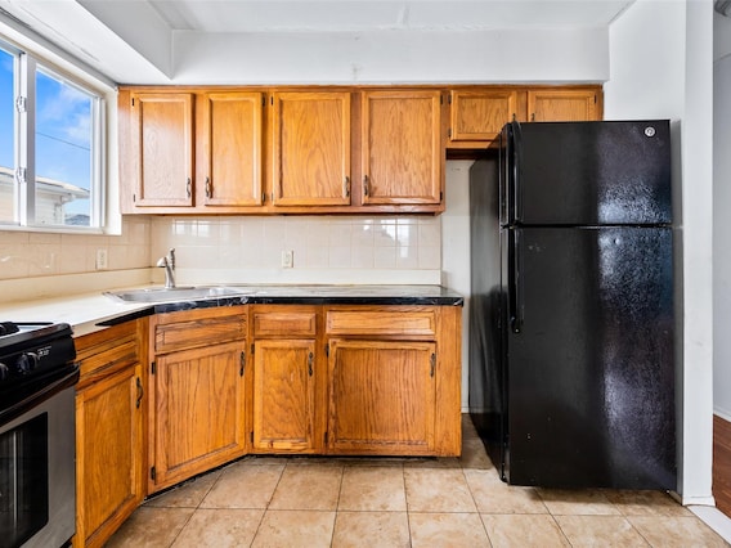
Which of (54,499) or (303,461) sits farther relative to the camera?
(303,461)

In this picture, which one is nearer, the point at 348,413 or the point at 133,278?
the point at 348,413

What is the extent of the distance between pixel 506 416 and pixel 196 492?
147cm

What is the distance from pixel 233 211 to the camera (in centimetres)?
239

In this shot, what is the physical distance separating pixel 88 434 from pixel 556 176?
2.06m

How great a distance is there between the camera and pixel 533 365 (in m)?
1.78

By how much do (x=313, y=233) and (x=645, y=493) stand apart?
2263mm

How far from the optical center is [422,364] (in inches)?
80.1

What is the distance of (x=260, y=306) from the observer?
6.77 ft

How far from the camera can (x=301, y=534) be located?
62.7 inches

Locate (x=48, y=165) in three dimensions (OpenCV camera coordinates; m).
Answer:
(-1.61, -0.55, 2.06)

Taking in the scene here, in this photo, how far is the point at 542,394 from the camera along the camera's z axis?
1783 mm

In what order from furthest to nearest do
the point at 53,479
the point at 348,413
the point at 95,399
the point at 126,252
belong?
the point at 126,252
the point at 348,413
the point at 95,399
the point at 53,479

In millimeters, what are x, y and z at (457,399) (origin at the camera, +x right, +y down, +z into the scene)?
(468, 637, 2035)

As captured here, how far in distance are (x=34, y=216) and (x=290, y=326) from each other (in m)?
1.31

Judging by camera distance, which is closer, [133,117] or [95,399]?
[95,399]

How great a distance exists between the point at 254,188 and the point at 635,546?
95.6 inches

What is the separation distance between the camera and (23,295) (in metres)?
1.83

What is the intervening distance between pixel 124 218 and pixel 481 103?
88.3 inches

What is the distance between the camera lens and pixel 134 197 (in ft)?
7.86

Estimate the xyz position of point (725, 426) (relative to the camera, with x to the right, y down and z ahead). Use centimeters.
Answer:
(231, 98, 255)

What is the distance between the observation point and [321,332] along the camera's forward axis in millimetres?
2058

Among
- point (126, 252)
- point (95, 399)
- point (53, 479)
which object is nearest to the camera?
point (53, 479)
